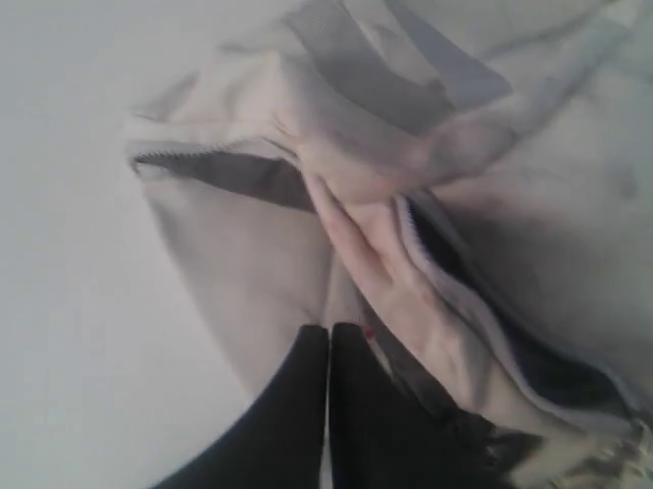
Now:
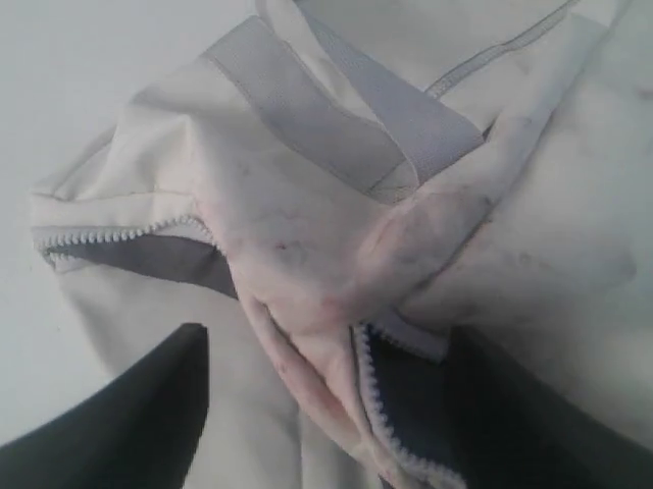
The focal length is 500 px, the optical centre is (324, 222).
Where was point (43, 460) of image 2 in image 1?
on the gripper
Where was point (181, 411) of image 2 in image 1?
on the gripper
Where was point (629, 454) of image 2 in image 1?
on the gripper
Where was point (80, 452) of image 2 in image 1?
on the gripper
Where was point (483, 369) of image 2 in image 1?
on the gripper
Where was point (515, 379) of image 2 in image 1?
on the gripper
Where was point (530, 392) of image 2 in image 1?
on the gripper
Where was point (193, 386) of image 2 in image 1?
on the gripper
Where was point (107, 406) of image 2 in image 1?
on the gripper
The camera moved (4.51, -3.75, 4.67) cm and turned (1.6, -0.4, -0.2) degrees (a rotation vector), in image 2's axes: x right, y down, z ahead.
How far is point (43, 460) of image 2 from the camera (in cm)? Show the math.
Match in image 1: it moves with the camera, so can't triangulate
Estimated depth ≈ 6.3 cm
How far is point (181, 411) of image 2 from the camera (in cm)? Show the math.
Match in image 1: it moves with the camera, so can't triangulate
Estimated depth ≈ 9.6 cm
